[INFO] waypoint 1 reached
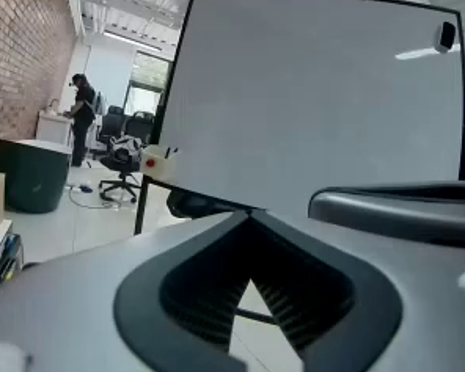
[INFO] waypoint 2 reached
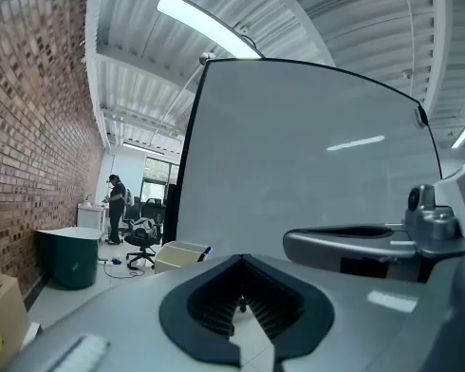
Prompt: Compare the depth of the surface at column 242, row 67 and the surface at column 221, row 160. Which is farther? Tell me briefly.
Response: It's the surface at column 242, row 67.

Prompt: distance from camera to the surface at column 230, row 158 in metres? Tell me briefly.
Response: Roughly 0.42 metres from the viewpoint.

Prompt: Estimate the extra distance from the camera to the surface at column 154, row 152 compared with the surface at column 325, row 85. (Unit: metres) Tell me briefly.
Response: I'd say 3.21 metres.

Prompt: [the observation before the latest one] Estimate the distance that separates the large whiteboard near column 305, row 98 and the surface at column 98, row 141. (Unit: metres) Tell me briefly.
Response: ~4.88 metres

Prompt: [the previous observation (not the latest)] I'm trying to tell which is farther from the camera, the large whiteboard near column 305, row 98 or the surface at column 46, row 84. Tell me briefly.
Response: That's the surface at column 46, row 84.

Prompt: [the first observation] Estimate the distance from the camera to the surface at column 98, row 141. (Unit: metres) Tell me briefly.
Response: Roughly 4.57 metres.

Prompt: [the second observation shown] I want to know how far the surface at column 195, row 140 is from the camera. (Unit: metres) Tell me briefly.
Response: Looks like 0.45 metres.

